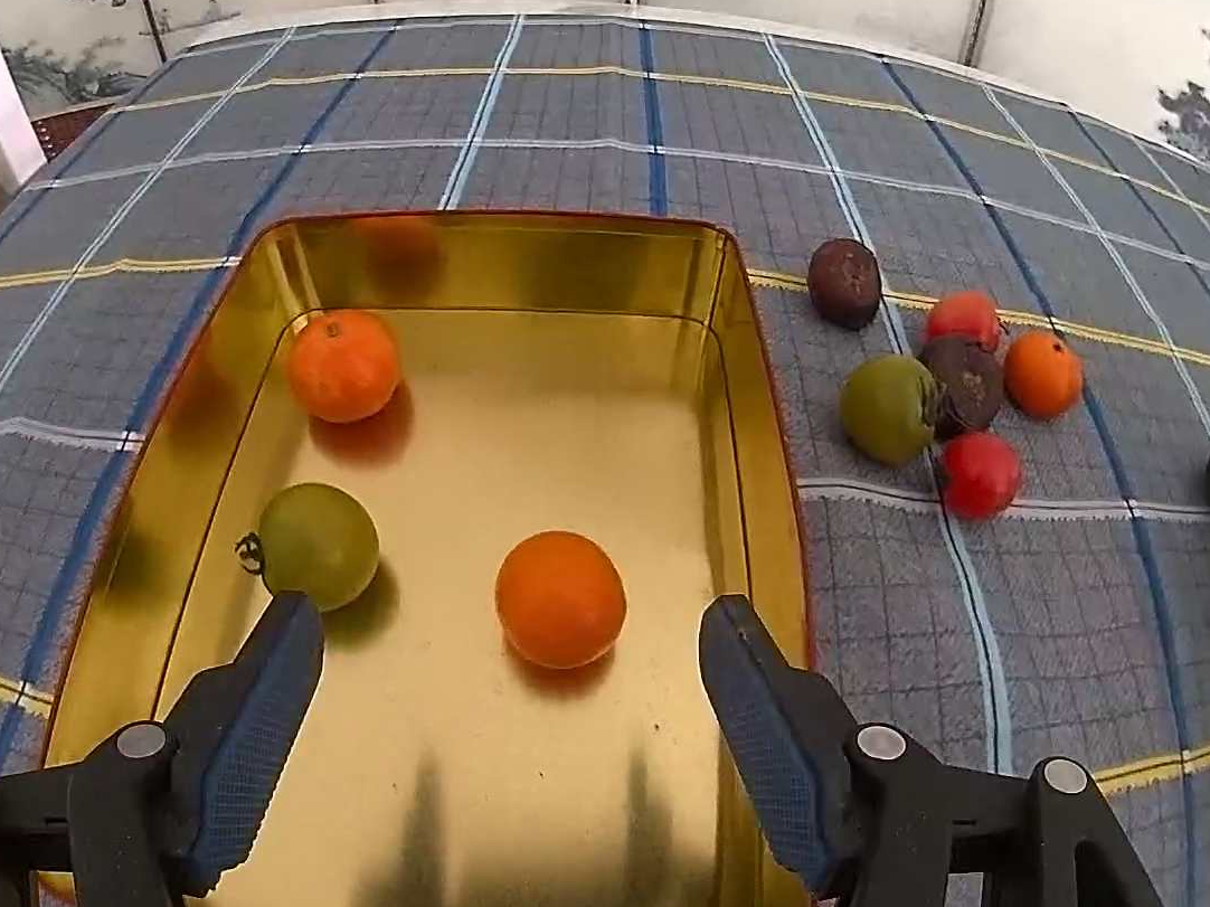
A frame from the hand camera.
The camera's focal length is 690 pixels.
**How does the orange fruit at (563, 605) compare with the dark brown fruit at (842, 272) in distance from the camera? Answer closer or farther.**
Closer

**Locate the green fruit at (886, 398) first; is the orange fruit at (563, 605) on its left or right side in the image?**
Left

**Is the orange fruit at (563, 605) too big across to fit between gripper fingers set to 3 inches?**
No

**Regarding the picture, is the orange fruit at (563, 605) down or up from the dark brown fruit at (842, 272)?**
Down

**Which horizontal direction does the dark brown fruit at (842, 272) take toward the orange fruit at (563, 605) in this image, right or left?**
Left

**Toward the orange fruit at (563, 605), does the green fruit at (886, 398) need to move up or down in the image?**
Down

